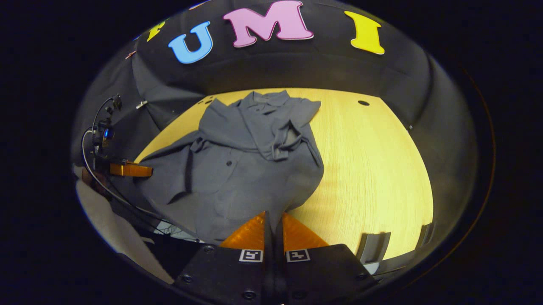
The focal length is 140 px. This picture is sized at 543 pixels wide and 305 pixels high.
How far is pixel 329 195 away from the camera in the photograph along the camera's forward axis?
0.22 m

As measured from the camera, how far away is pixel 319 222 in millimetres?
184

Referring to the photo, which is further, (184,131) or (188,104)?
(188,104)

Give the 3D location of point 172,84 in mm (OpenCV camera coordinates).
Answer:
(-674, -552, 610)

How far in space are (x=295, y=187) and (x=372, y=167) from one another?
0.18 metres

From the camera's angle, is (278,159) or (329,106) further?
(329,106)

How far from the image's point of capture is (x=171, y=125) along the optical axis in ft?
1.90

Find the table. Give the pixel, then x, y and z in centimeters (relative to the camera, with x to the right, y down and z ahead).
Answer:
[373,169], at (21.7, 3.3, 23.2)

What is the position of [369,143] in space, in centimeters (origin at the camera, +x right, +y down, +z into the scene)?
(25.2, -3.6, 28.8)

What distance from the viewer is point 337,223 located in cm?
17.5

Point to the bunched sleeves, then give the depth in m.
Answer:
[271,135], 0.317 m

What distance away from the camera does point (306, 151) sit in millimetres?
288

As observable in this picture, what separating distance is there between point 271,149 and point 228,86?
2.143ft

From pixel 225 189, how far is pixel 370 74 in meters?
0.79

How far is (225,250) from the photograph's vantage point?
6.4 cm

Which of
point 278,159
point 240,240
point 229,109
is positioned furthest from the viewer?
point 229,109

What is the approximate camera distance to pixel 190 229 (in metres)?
0.17

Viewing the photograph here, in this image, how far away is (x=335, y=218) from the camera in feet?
0.60

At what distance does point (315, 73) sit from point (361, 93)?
10.80 inches

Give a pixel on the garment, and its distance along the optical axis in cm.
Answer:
(242,165), 29.4 cm
